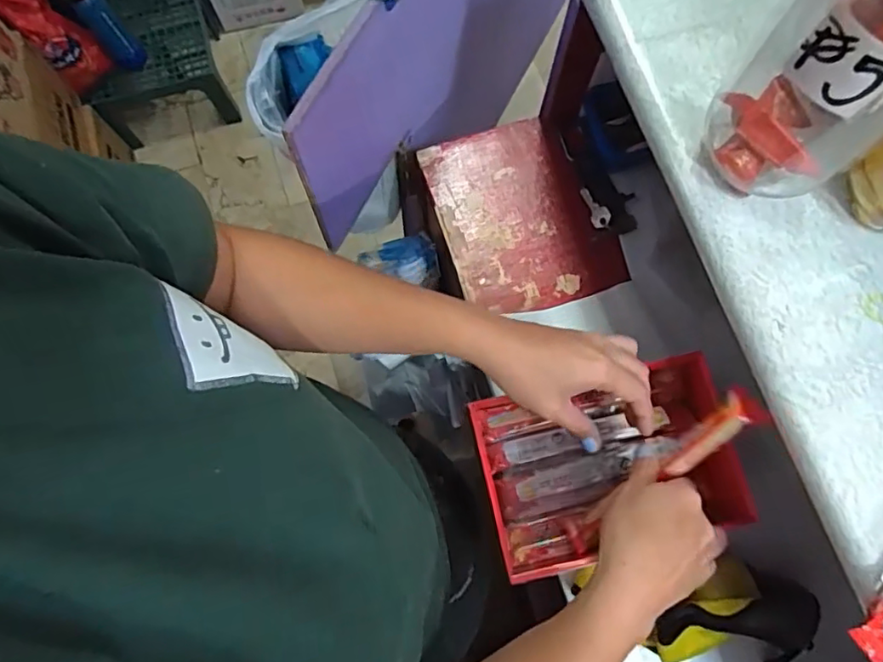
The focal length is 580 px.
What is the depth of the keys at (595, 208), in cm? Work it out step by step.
Opposite edges: (584, 187), (600, 229)
Actual span ~ 4.7 cm
Span in the image = sqrt((600 - 584)**2 + (229 - 187)**2) = 45 px
Distance = focal length * actual span / span in the image = 580 * 4.7 / 45 = 60.6 cm
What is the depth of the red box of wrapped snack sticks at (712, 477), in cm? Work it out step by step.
Opposite edges: (491, 508), (734, 447)
Actual span ~ 21.7 cm
Span in the image = sqrt((734 - 491)**2 + (508 - 447)**2) = 251 px
Distance = focal length * actual span / span in the image = 580 * 21.7 / 251 = 50.1 cm
